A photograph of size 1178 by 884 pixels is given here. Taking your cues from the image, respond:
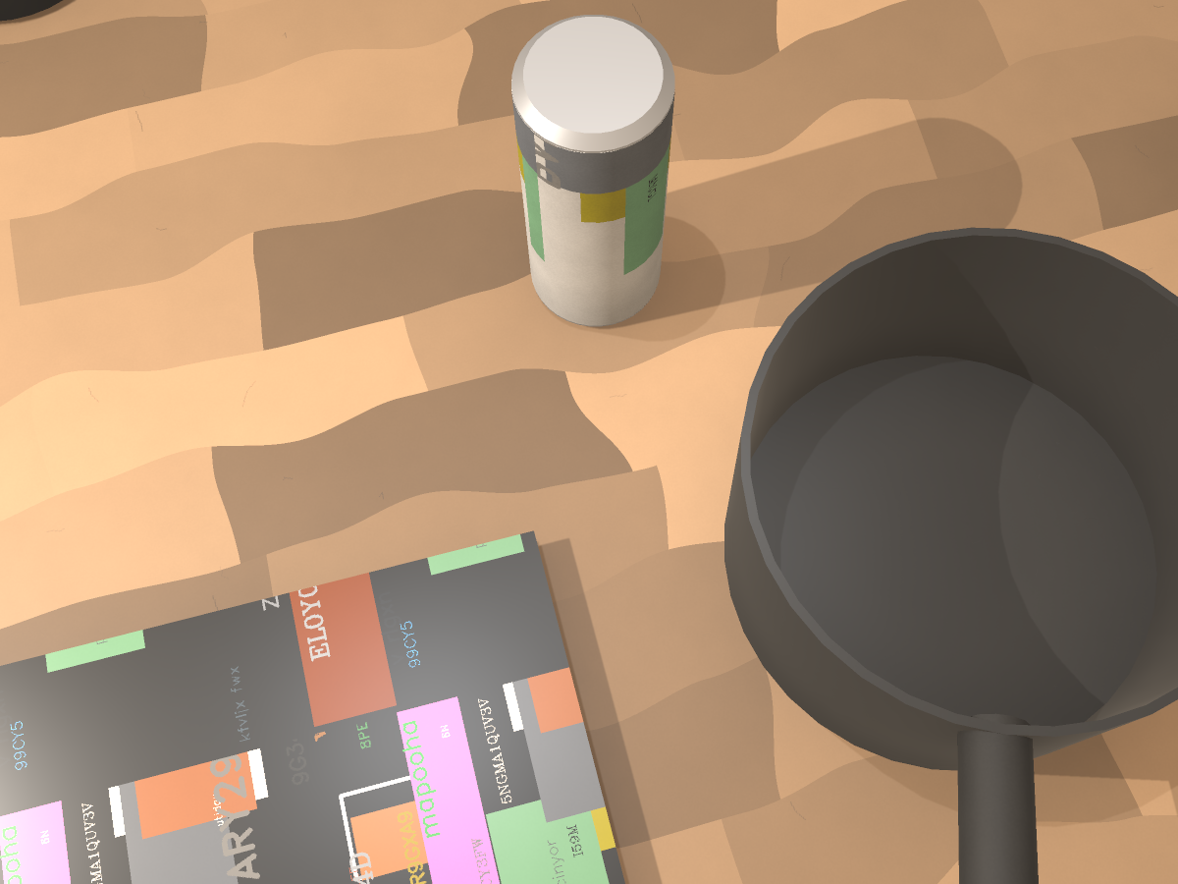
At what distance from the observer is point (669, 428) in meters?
0.534

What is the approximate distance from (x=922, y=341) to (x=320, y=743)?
0.893ft

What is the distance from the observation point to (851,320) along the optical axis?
49.2 centimetres

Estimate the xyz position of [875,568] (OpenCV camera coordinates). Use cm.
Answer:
(10.7, 4.7, 50.9)

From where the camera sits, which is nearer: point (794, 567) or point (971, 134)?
point (794, 567)

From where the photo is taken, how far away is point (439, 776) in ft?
1.551

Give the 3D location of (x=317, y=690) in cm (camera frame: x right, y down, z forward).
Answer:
(-9.7, 8.9, 48.4)

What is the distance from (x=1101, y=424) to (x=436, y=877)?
0.984 ft

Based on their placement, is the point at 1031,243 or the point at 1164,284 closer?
the point at 1031,243

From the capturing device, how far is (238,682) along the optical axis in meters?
0.485

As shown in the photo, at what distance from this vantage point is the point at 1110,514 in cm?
51.5

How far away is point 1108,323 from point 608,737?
231mm

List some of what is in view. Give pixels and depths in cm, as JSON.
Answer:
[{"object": "can", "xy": [594, 164], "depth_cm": 43.6}]

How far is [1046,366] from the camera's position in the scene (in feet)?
1.708

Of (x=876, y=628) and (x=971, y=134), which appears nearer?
(x=876, y=628)

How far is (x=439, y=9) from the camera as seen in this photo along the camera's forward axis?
1.996 feet

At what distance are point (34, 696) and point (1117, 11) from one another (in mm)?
532

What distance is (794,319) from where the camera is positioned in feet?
1.461
